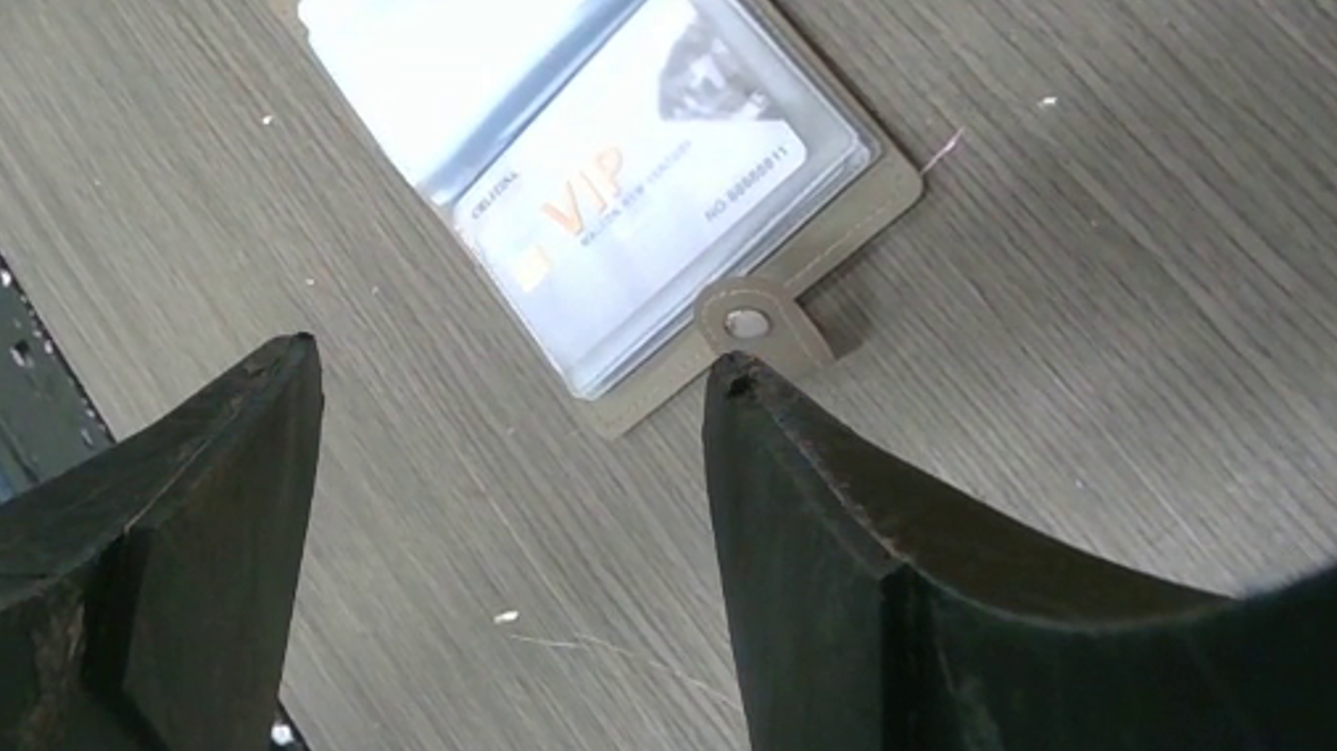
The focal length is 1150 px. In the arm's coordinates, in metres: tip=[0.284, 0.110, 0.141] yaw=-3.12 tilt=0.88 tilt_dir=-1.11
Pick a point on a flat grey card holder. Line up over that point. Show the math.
Flat grey card holder: pixel (586, 64)
Going straight down, the gripper lands at: (763, 268)
Error right in the image ≈ -0.045 m
Error up in the image ≈ 0.047 m
Image right, in the arm's axes = (cos(yaw), sin(yaw)) = (cos(-3.12), sin(-3.12)) = (-1.000, -0.022)
Image up, in the arm's axes = (-sin(yaw), cos(yaw)) = (0.022, -1.000)
Move = error right × image right + error up × image up = -0.045 × (-1.000, -0.022) + 0.047 × (0.022, -1.000) = (0.046, -0.046) m
Target = tip + move = (0.284, 0.110) + (0.046, -0.046) = (0.330, 0.064) m
Length of the move = √(0.046² + (-0.046)²) = 0.065 m
Lined up to begin with (within 0.02 m)? 0.065 ≥ 0.02, so no
